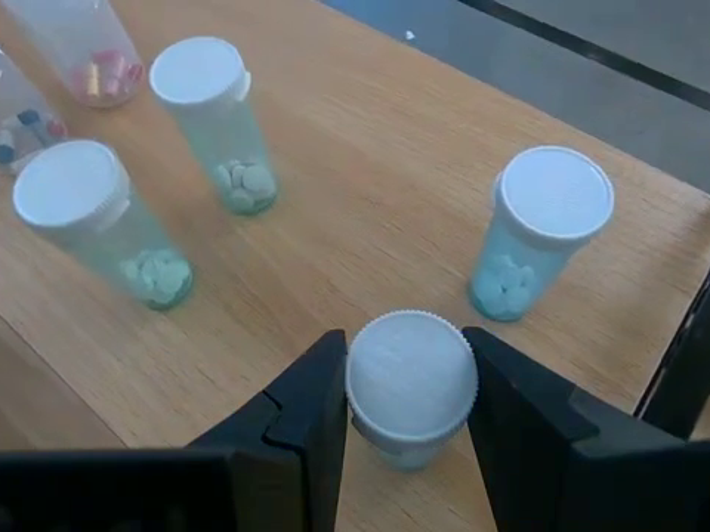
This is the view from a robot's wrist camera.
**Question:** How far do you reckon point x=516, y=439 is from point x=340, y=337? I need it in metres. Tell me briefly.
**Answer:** Around 0.041 meters, point to point.

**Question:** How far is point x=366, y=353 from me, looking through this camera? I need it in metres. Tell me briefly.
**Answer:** It's 0.094 meters away.

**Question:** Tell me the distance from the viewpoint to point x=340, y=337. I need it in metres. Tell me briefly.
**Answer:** Estimated at 0.101 meters.

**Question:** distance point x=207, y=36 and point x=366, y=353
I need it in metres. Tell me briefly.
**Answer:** My estimate is 0.203 meters.

